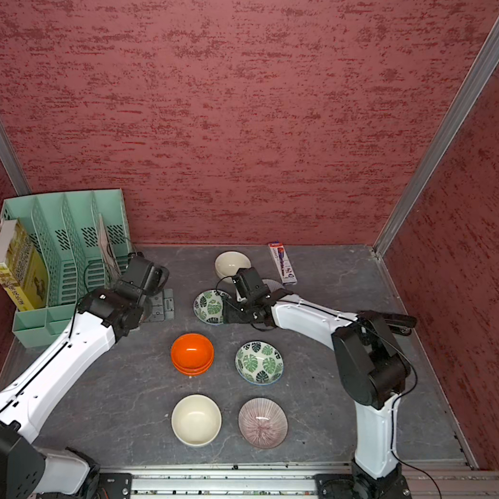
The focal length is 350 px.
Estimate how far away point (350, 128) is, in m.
0.935
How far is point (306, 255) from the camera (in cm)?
121.4
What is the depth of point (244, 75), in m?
0.825
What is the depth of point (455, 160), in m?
0.916
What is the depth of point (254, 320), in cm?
76.6
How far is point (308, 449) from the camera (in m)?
0.820
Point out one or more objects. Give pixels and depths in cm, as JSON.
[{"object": "small orange bowl", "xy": [191, 353], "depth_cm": 92.4}, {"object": "large cream bowl", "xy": [196, 420], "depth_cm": 83.9}, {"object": "grey booklet in organizer", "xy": [110, 259], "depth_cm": 105.2}, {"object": "white pencil lead box", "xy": [281, 256], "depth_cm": 118.9}, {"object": "large orange bowl", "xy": [188, 361], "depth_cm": 90.8}, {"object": "black stapler", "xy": [396, 322], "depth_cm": 99.8}]
